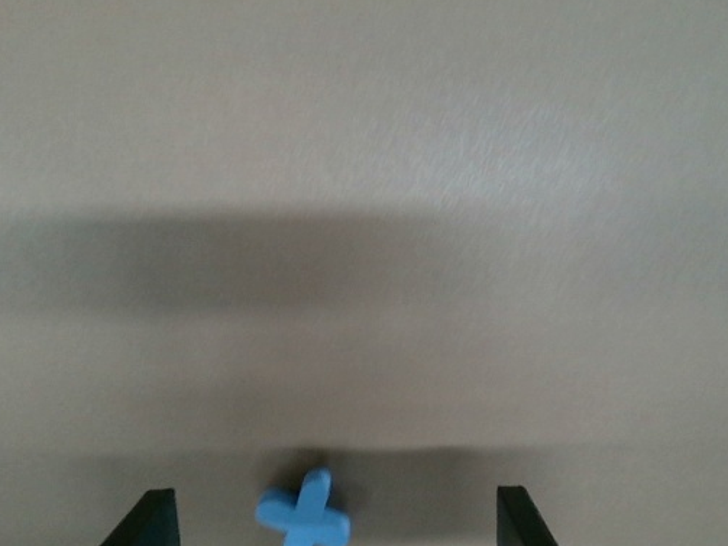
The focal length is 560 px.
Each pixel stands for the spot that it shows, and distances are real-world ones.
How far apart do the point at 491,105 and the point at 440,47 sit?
0.022 metres

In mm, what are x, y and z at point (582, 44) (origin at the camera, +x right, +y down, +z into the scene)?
(62, -64, 159)

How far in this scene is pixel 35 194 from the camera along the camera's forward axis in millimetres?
166

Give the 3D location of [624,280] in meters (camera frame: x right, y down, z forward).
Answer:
(0.078, 0.002, 0.165)

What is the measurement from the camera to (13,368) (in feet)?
0.562

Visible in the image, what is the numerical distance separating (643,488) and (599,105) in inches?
4.66

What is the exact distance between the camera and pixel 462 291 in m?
0.166

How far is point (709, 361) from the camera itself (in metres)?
0.167

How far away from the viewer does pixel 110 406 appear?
172 mm

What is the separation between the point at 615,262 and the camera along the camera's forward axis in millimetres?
165

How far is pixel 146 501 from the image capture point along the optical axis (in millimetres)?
138

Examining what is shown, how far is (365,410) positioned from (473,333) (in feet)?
0.133

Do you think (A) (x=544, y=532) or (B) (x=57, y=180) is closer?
(A) (x=544, y=532)

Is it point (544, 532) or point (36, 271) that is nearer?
point (544, 532)

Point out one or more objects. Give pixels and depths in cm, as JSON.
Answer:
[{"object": "small blue foam cross-shaped letter", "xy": [303, 516], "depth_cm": 16.7}]

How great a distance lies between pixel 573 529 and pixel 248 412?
110mm

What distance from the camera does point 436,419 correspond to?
171 mm
